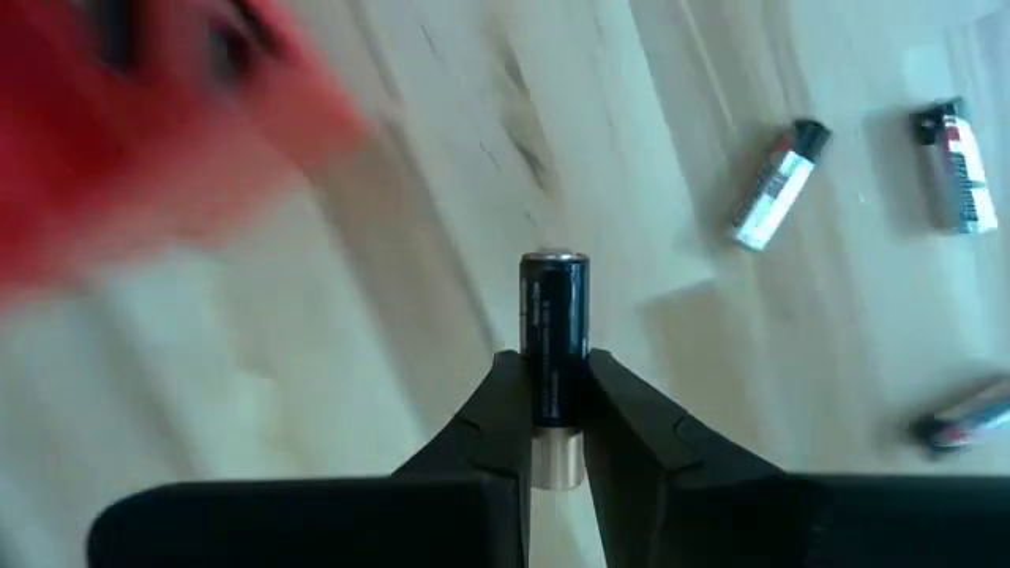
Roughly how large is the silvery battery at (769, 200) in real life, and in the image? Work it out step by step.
Actual span ≈ 5.0 cm
Edges: (744, 245), (814, 122)
Span in pixels = √((814 − 744)² + (245 − 122)²) = 142 px
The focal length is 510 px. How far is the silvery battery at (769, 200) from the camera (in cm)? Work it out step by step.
Depth = focal length × actual span / span in pixels = 510 × 5.0 / 142 = 18.0 cm
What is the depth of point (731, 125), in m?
0.190
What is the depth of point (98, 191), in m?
0.190
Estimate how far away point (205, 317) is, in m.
0.199
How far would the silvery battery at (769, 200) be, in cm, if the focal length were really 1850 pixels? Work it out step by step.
Depth = focal length × actual span / span in pixels = 1850 × 5.0 / 142 = 65.1 cm
